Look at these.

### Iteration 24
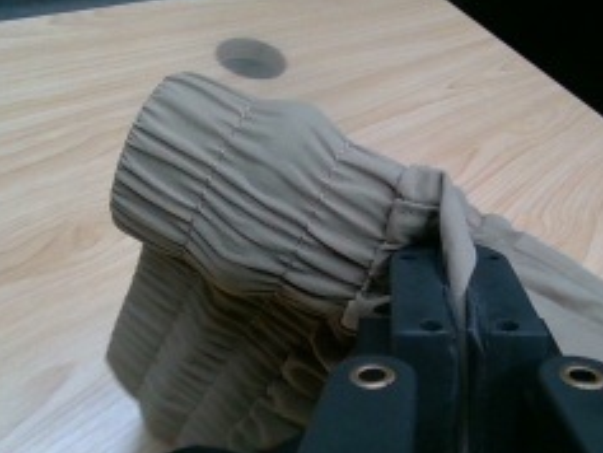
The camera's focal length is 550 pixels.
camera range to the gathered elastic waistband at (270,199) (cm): 12
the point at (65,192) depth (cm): 30
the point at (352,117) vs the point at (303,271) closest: point at (303,271)

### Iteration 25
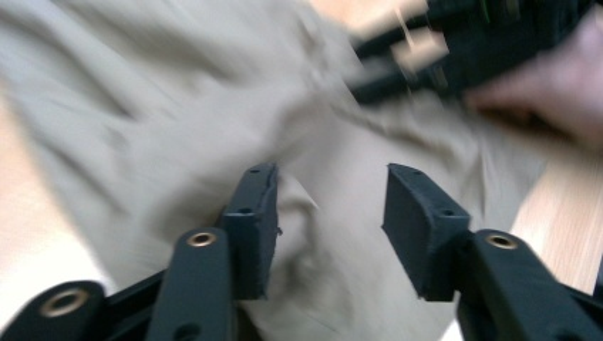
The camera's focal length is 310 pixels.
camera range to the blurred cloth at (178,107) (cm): 20

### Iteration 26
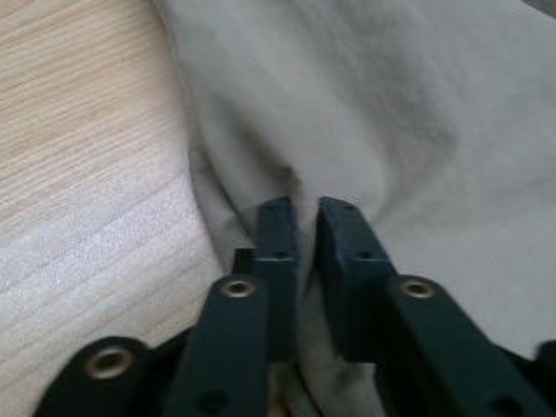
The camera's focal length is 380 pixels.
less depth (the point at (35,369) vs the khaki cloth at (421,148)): point at (35,369)

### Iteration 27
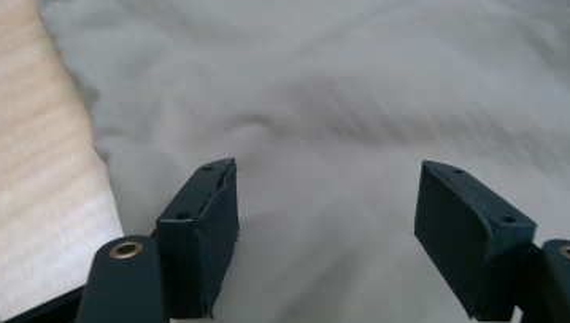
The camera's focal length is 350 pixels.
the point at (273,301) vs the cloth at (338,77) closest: point at (273,301)
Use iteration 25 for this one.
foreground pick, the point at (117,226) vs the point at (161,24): point at (117,226)
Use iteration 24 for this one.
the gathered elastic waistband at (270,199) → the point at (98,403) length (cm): 16
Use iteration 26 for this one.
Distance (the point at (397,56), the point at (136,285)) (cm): 11
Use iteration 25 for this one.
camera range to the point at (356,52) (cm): 26
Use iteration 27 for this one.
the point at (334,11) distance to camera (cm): 19
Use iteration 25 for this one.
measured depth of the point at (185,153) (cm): 19
